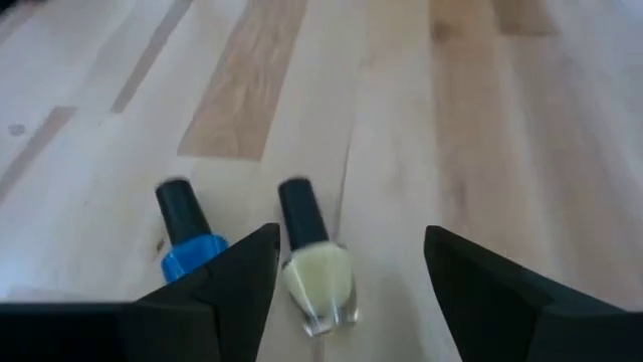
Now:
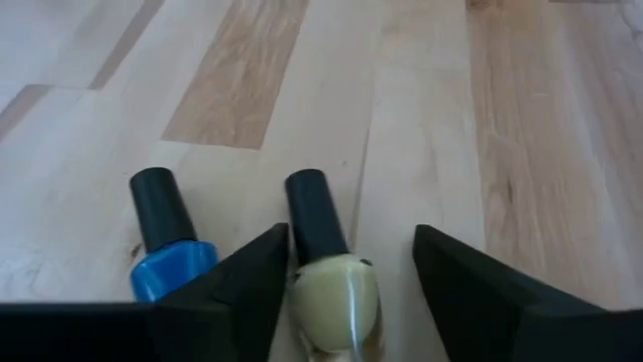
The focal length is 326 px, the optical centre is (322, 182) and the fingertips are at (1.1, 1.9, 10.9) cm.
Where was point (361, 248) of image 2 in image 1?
[342, 236]
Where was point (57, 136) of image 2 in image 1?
[86, 152]
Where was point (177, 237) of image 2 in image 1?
[196, 233]
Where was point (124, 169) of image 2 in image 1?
[145, 178]
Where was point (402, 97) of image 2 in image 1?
[377, 117]
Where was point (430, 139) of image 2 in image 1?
[400, 152]
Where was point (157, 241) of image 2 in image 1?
[180, 236]
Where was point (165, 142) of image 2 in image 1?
[180, 156]
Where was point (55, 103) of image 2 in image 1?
[82, 123]
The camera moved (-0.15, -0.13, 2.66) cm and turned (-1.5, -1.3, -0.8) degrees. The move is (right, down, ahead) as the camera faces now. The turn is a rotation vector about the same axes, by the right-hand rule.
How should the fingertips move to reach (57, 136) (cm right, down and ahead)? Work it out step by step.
In image 1: (86, 152)
Lens distortion: small
Corrected for the turn = (86, 152) rotated by (1.5, 1.3, 0.8) degrees = (97, 141)
Shift in x = 97 - 57 = 40 px
Pixels from centre = 97 - 322 = -225 px
Depth = (focal length · move right - pixels from centre · move ahead) / shift = (326 · (-0.15) - (-225) · 2.66) / 40 = (-48.9 - (-598.5)) / 40 = 549.6 / 40 = 13.7 cm
Right of the camera ≈ -11.3 cm
Down from the camera ≈ -2.0 cm
Offset = (right, down, depth) - fingertips = (-11.3, -2.0, 13.7) - (1.1, 1.9, 10.9) = (-12.4, -3.9, 2.8) cm
Would the fingertips close on that exact spot? no
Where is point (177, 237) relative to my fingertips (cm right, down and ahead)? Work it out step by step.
In image 1: (196, 233)
Lens distortion: small
Corrected for the turn = (196, 233) rotated by (1.5, 1.3, 0.8) degrees = (204, 222)
Shift in x = 204 - 177 = 27 px
Pixels from centre = 204 - 322 = -118 px
Depth = (focal length · move right - pixels from centre · move ahead) / shift = (326 · (-0.15) - (-118) · 2.66) / 27 = (-48.9 - (-313.88)) / 27 = 264.98 / 27 = 9.8 cm
Right of the camera = (x - centre x) · depth / focal length = (177 - 322) · 9.8 / 326 = -4.4 cm
Down from the camera = (y - centre y) · depth / focal length = (237 - 182) · 9.8 / 326 = 1.7 cm
Offset = (right, down, depth) - fingertips = (-4.4, 1.7, 9.8) - (1.1, 1.9, 10.9) = (-5.5, -0.2, -1.1) cm
Would the fingertips close on that exact spot? no
